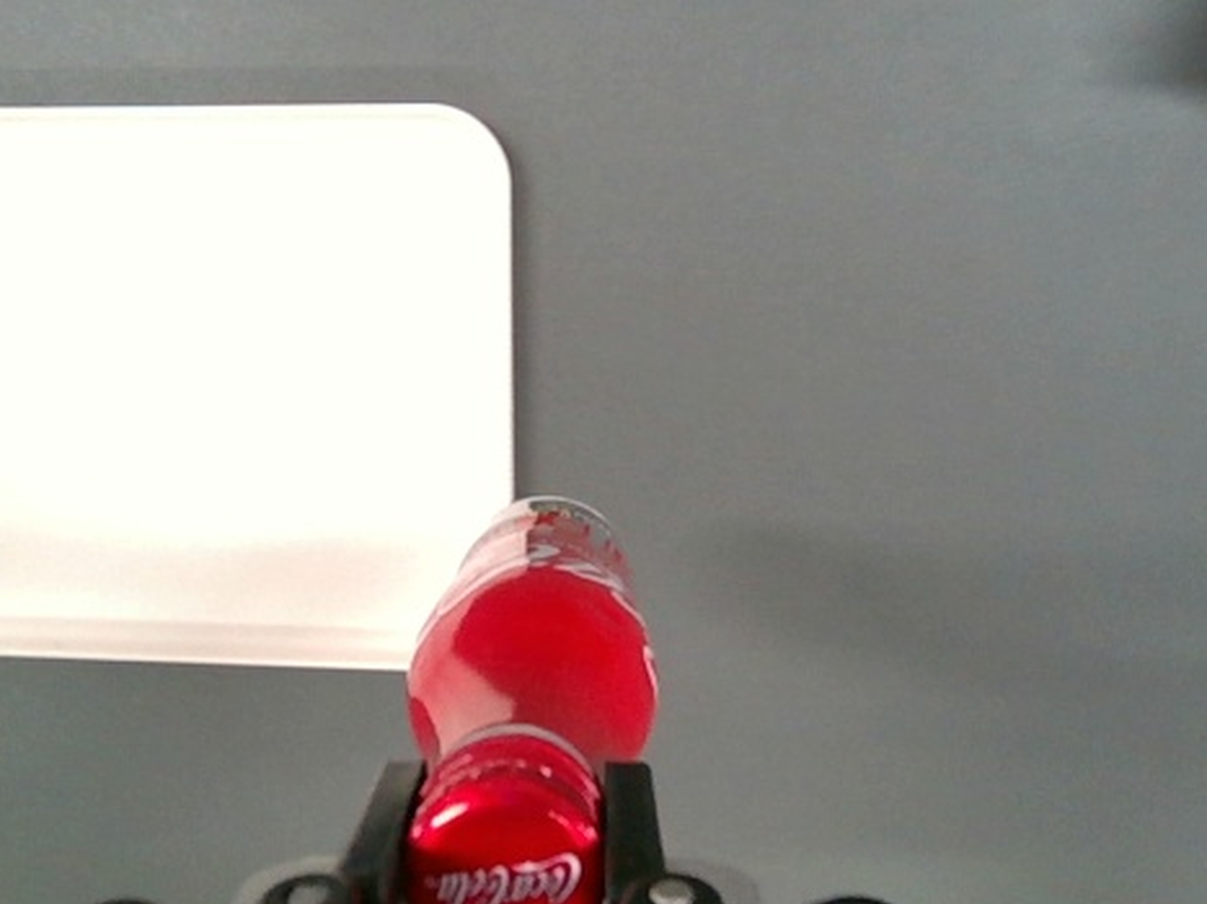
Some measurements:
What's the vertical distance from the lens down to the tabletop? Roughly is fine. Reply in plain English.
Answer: It's 468 mm up.
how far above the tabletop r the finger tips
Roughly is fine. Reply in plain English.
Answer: The drop is 329 mm.
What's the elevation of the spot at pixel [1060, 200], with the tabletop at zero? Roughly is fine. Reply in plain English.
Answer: It's 0 mm up.
